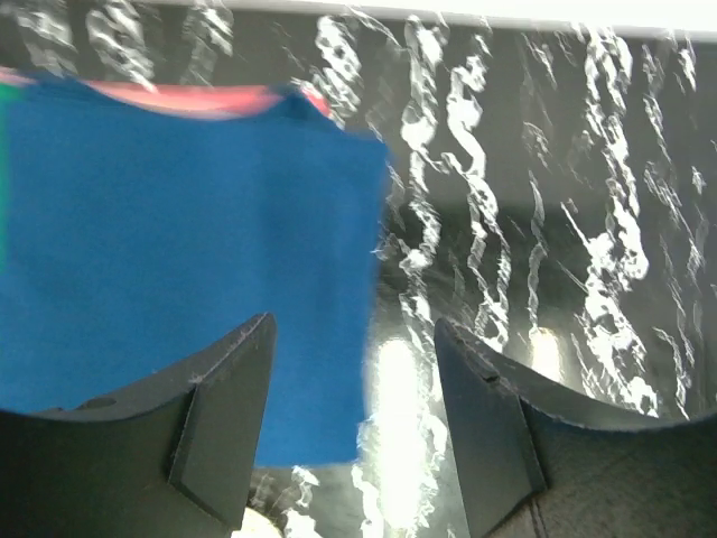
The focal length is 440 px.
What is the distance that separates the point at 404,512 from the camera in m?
0.34

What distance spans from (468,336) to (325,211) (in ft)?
0.47

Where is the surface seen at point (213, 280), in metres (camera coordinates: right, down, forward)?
(-0.081, 0.004, 0.241)

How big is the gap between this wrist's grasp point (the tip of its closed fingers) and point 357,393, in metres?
0.11

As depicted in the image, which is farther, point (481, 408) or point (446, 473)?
point (446, 473)

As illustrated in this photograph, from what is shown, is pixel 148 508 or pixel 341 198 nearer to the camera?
pixel 148 508

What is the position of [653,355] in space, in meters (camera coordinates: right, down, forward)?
(0.254, 0.072, 0.374)

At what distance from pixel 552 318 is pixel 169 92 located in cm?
34.7

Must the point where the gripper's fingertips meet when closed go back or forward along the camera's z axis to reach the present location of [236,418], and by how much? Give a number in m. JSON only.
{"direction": "back", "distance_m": 0.044}

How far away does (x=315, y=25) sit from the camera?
13.20 inches

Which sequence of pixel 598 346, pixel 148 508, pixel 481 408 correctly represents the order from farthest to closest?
1. pixel 598 346
2. pixel 481 408
3. pixel 148 508

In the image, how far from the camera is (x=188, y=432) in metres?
0.08

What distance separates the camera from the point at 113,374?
23.7cm

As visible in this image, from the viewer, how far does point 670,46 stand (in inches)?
15.09

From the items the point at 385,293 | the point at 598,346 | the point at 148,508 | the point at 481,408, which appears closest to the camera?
the point at 148,508

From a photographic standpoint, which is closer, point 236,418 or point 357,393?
point 236,418

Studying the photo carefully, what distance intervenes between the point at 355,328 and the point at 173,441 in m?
0.18

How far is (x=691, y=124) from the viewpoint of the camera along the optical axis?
385 mm

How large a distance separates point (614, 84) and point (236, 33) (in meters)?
0.32

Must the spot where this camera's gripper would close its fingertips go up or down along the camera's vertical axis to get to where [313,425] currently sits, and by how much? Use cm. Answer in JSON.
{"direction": "down", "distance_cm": 6.5}

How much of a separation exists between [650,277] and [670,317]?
4.0cm

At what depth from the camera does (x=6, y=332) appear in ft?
0.77

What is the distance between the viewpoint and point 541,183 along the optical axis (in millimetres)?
361

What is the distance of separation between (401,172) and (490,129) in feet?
0.28

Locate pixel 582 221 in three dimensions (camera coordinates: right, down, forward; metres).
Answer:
(0.187, -0.044, 0.366)

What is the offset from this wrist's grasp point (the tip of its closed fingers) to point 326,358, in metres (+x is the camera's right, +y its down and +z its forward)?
(-0.017, 0.028, 0.096)

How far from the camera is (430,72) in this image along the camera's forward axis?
0.35m
